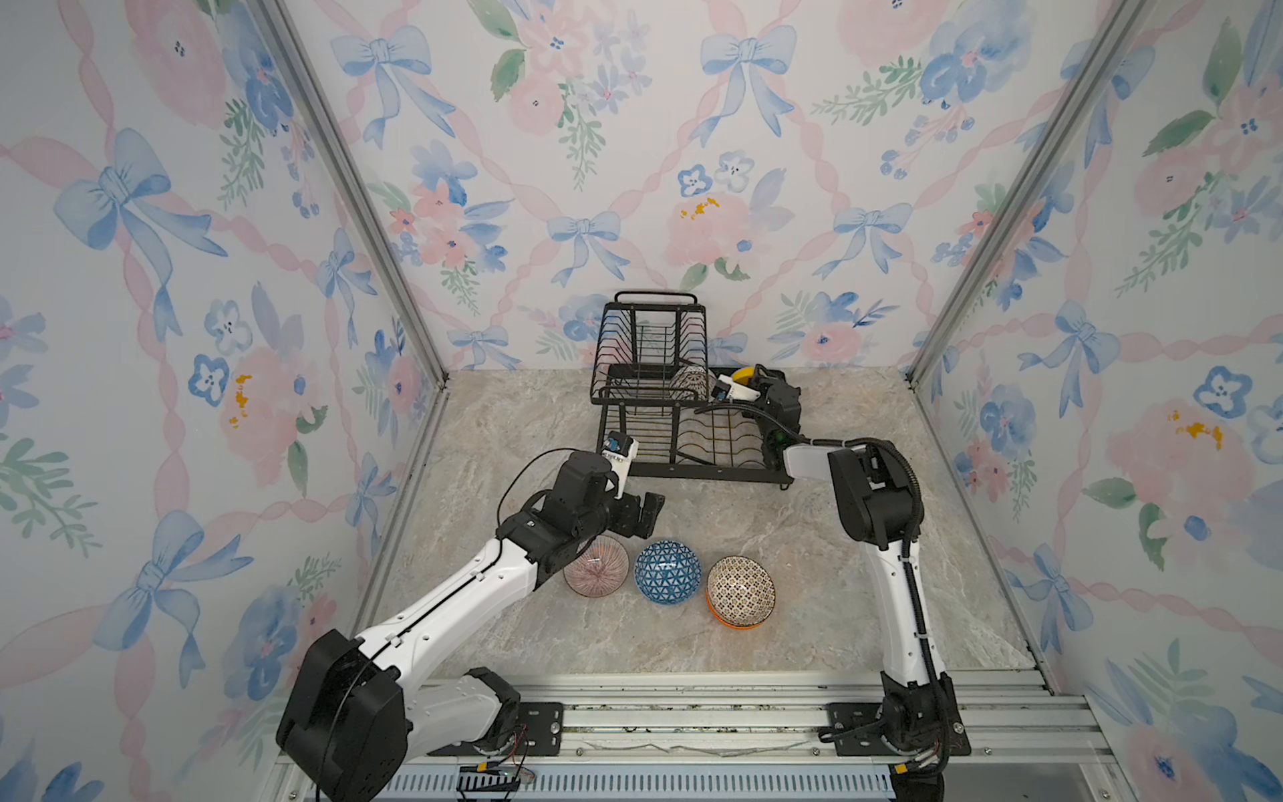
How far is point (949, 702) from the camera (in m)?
0.658
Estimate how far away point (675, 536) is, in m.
0.966
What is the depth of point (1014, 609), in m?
0.924
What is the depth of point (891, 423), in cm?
114.5
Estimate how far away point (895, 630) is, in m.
0.662
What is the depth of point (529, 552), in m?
0.556
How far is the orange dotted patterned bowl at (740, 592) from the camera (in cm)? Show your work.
Actual size ≈ 12.1 cm
Edge pixels: (724, 624), (757, 559)
Apparent size = √((757 − 724)² + (624 − 559)²) = 73 px
Focal length ≈ 500 px
Depth = focal length × actual size ÷ apparent size = 500 × 12.1 ÷ 73 = 82.9 cm
